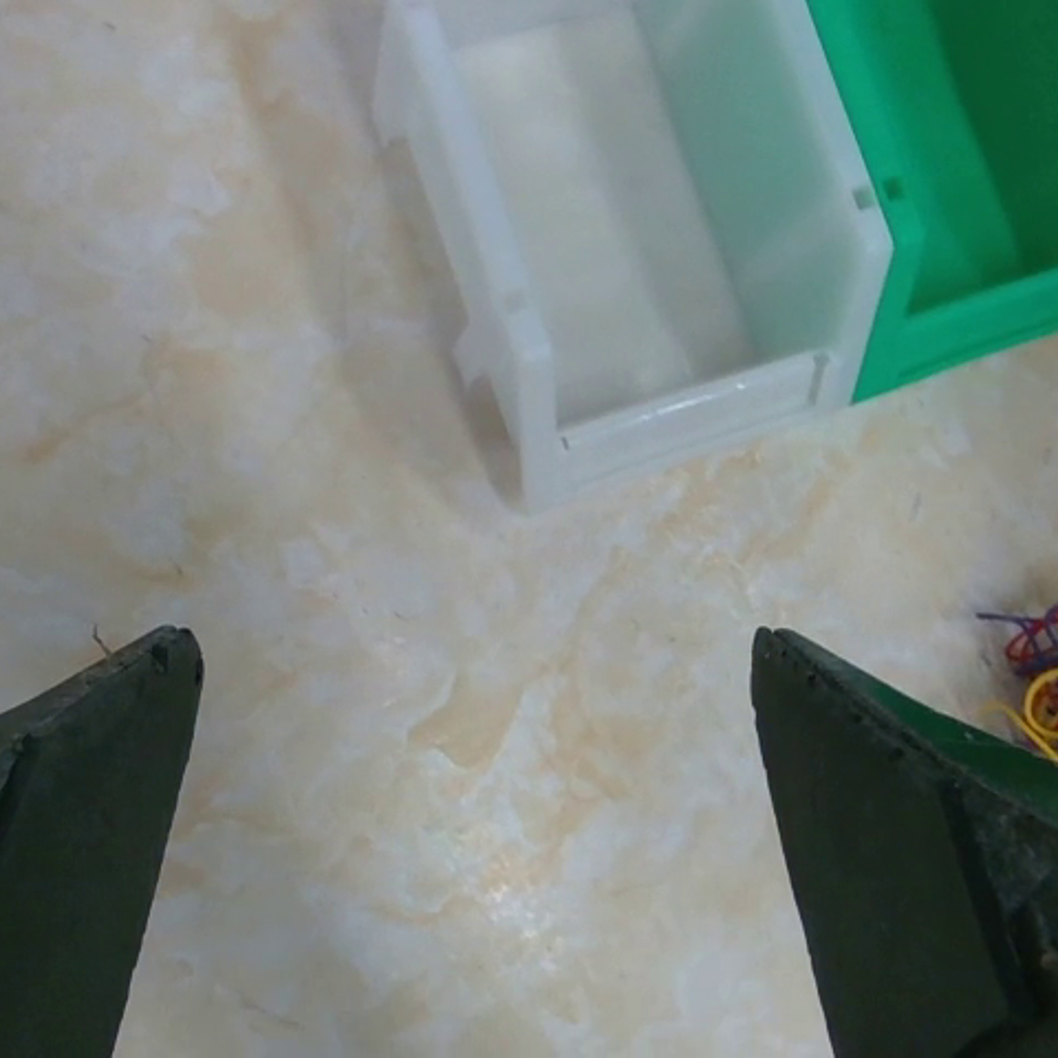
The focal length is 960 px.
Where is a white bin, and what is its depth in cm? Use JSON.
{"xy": [629, 133], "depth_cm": 35.2}
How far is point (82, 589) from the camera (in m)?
0.311
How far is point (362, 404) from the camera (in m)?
0.331
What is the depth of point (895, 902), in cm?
9.7
